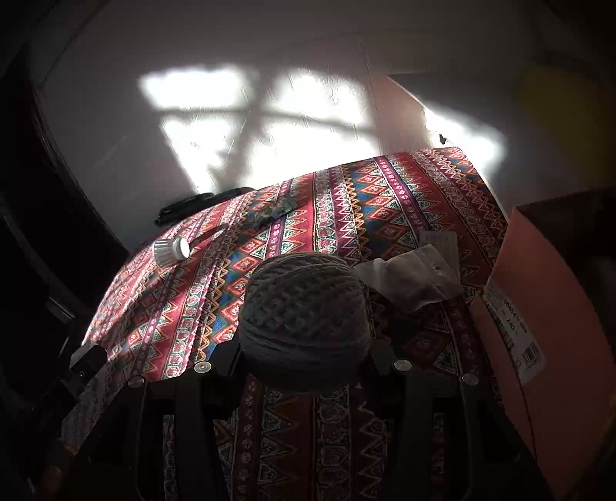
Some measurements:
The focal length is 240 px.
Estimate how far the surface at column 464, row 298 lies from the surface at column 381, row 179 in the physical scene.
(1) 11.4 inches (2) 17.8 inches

(1)

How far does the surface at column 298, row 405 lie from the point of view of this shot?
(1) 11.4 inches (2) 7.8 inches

(2)

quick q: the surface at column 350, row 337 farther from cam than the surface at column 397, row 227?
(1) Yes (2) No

(2)

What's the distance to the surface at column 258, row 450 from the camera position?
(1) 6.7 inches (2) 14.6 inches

(1)

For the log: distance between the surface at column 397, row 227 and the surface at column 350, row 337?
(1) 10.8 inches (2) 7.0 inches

(1)

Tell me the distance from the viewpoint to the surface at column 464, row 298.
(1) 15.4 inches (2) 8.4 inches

(2)

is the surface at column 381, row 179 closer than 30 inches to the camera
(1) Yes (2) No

(1)

